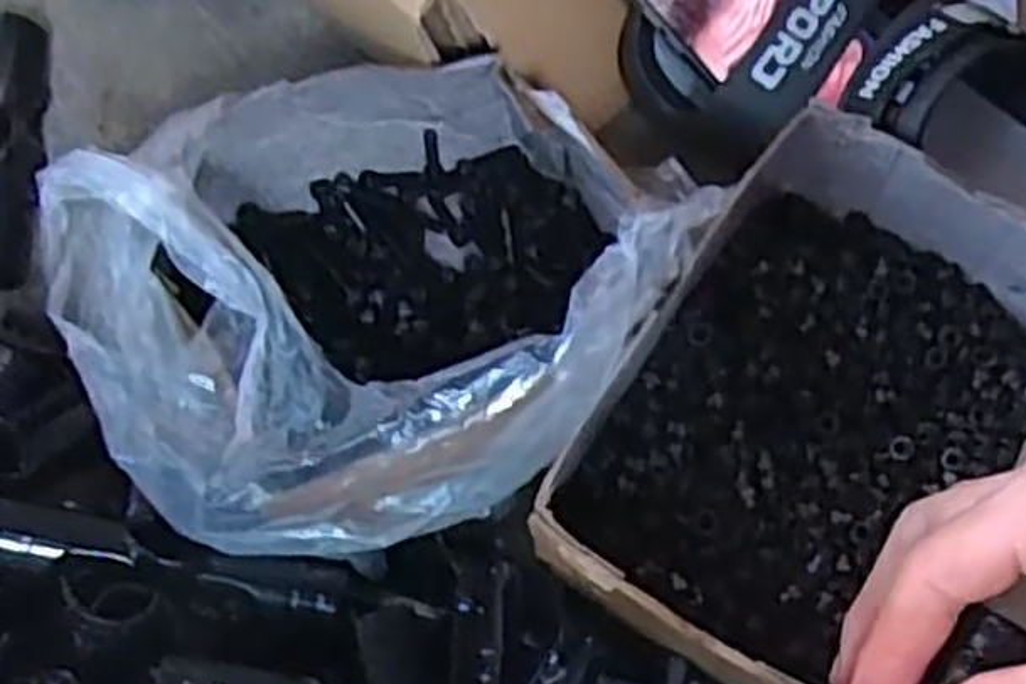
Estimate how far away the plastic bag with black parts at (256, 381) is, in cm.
45.8
